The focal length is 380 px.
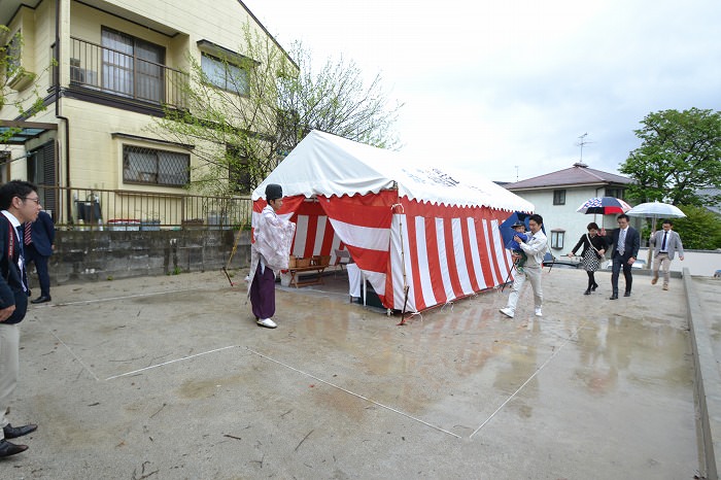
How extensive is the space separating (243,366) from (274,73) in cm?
899

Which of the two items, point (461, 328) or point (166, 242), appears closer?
point (461, 328)

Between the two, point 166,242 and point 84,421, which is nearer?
point 84,421

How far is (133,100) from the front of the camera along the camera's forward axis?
10273 millimetres

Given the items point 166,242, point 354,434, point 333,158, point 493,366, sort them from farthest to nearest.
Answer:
point 166,242, point 333,158, point 493,366, point 354,434

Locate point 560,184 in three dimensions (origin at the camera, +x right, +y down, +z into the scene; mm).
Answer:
(13657, -3757, 26203)

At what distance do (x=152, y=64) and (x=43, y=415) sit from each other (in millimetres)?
10622

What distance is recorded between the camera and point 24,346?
4.04 meters

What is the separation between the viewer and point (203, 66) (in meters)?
11.7

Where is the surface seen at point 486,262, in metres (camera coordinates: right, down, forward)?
(2.75, 0.48, 8.37)

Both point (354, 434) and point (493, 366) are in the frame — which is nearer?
point (354, 434)

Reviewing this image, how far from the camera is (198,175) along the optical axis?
11.2m

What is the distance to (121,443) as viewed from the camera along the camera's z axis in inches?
96.0

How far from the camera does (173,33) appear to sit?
11398 mm

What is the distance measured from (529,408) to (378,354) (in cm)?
163

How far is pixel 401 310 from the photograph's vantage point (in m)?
5.93

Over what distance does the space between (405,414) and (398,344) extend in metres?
1.67

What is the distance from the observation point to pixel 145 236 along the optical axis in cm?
833

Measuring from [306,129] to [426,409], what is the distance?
30.2 ft

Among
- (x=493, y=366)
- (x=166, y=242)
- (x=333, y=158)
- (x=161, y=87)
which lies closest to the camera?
(x=493, y=366)

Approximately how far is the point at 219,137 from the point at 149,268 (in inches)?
147

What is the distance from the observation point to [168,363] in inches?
148

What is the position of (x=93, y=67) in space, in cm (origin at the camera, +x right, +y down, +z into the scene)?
(-680, -439, 978)
